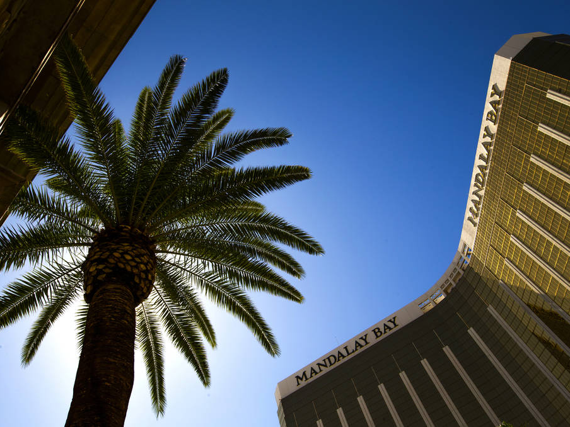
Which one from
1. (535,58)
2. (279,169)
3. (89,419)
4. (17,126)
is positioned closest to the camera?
(89,419)

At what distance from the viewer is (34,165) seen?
7404mm

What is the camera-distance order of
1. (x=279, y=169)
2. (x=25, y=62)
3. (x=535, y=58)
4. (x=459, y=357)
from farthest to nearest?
1. (x=459, y=357)
2. (x=535, y=58)
3. (x=279, y=169)
4. (x=25, y=62)

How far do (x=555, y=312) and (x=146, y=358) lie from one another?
1551 inches

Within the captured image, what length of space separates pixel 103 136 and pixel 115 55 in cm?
173

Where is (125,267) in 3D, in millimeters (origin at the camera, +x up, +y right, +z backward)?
(-1004, -2970, -7065)

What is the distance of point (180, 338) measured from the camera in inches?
427

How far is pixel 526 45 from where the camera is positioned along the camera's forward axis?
114ft

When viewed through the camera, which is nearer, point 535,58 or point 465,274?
point 535,58

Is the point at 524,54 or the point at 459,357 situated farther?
the point at 459,357

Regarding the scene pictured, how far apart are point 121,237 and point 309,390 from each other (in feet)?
149

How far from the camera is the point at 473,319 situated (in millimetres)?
44200

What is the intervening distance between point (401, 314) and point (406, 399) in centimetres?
1176

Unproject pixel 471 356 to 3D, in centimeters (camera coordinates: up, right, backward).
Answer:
(-1510, 1970, -4161)

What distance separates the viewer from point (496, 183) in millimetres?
40503

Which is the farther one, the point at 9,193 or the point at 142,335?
the point at 142,335

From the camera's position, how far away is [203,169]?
9.43 meters

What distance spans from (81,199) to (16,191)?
3.38 metres

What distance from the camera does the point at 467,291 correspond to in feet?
150

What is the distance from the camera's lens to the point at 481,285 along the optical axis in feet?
146

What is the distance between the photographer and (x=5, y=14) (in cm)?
402

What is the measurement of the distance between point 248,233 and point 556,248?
36.7 metres

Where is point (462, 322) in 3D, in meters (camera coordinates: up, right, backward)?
(-12.35, 20.07, -44.63)
